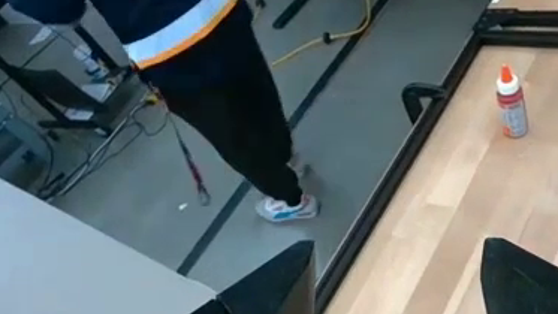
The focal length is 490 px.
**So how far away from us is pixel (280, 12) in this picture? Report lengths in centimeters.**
325.4 centimeters

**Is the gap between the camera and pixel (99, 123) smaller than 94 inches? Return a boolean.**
False

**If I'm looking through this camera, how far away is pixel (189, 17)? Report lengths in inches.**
44.1 inches

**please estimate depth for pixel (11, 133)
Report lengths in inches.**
115.9 inches

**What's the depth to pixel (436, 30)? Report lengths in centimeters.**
240.9 centimeters

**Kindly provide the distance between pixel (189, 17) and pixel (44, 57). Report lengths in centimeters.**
321.3 centimeters

